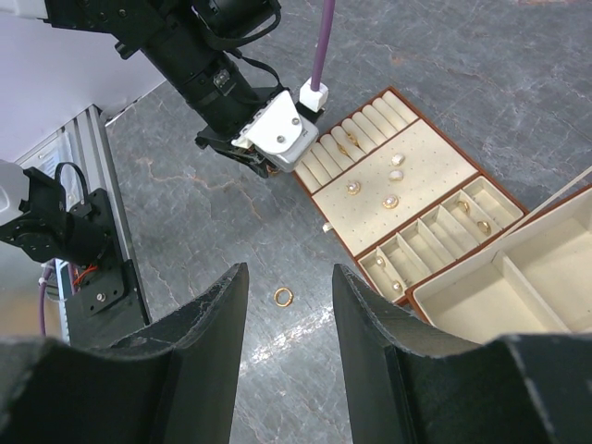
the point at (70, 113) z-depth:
67.8 centimeters
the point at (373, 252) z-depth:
36.0 centimeters
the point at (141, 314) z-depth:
45.5 centimeters
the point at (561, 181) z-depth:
34.2 centimeters
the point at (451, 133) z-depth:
40.0 centimeters
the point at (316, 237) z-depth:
41.2 centimeters
